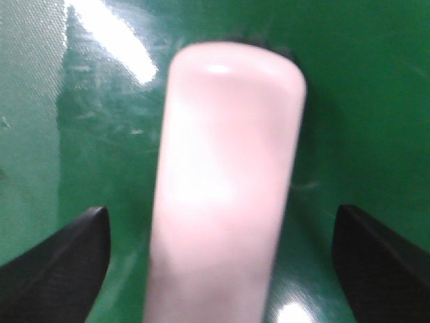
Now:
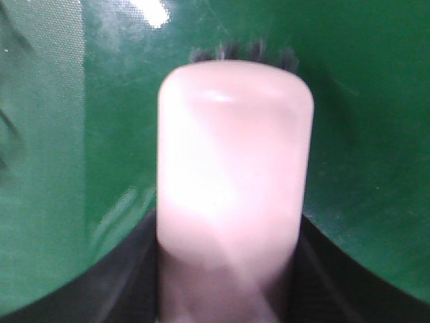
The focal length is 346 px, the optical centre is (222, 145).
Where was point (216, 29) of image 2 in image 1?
hidden
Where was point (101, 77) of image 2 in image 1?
[77, 199]
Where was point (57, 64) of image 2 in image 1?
[31, 186]
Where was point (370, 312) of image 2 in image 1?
on the gripper
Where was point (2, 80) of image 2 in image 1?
out of view
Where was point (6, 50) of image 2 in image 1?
out of view
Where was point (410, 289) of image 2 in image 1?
out of view
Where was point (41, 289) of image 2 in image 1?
out of view
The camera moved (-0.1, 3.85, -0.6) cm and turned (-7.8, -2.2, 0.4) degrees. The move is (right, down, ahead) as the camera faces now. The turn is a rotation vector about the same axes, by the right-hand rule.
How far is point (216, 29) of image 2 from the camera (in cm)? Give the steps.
Same point in image 1: hidden, so can't triangulate
Depth ≈ 16.6 cm
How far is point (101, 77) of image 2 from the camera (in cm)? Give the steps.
Same point in image 1: (77, 199)
Lens distortion: small
Without the rotation = (77, 199) rotated by (7.8, 2.2, -0.4) degrees = (94, 152)
Shift in y = 152 - 77 = 75 px
Pixels from centre = 152 - 145 = 7 px
Depth = (focal length · move down - pixels from centre · move ahead) / shift = (346 · 3.85 - 7 · (-0.6)) / 75 = (1332.1 - (-4.2)) / 75 = 1336.3 / 75 = 17.8 cm
